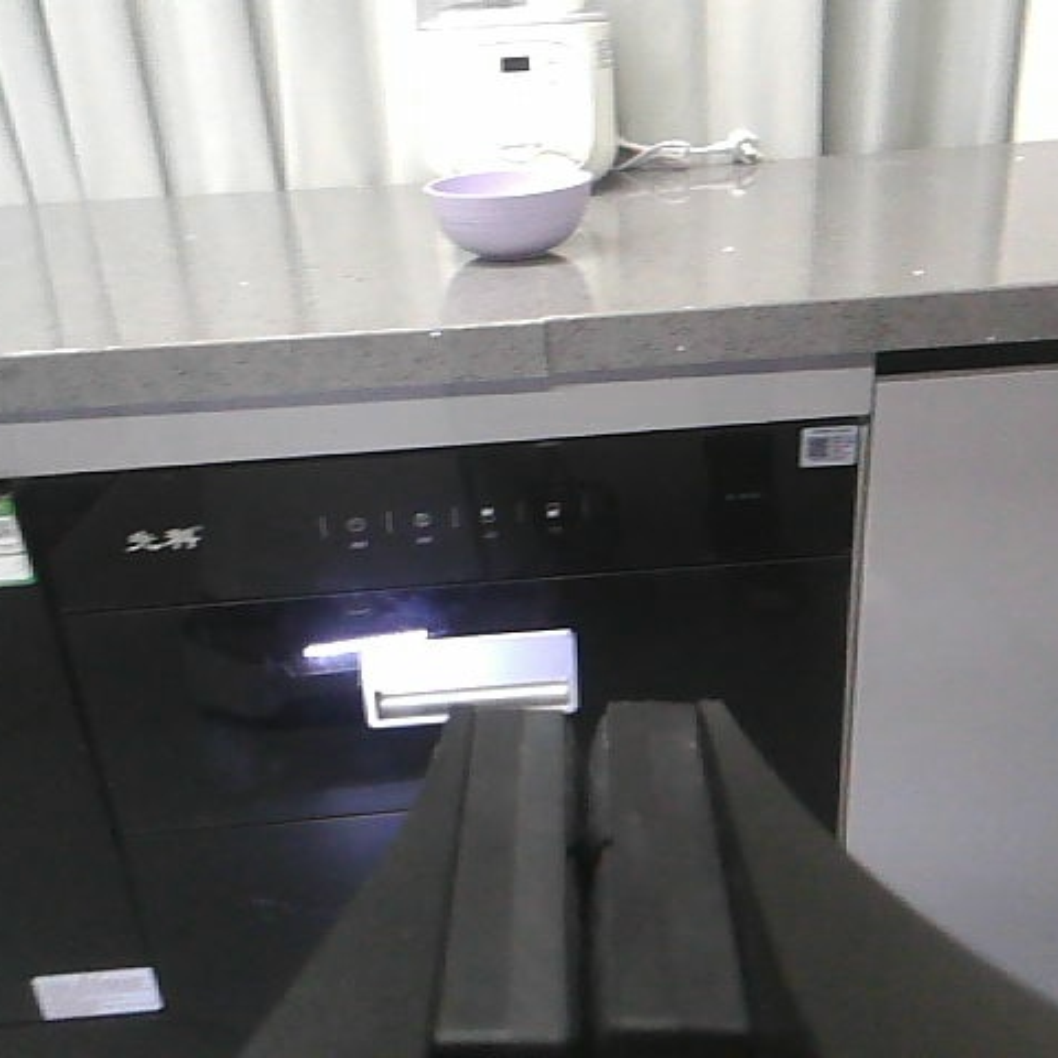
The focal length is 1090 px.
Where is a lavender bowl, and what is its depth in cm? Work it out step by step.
Location: (512, 214)
Opposite edges: (437, 214), (583, 214)
Apparent size = 583 − 437 = 146 px
True size ≈ 11.5 cm
Depth = focal length × true size ÷ apparent size = 1090 × 11.5 ÷ 146 = 85.9 cm
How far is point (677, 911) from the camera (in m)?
0.082
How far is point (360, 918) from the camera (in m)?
0.081
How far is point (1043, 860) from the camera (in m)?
0.963
